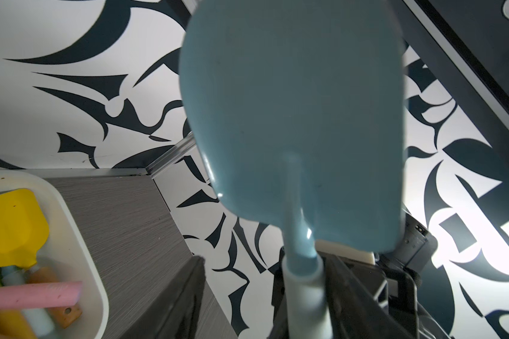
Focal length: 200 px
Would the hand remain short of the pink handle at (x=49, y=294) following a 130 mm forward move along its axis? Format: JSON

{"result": false}

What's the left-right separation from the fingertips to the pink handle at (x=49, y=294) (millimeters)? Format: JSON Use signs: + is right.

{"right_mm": -253}

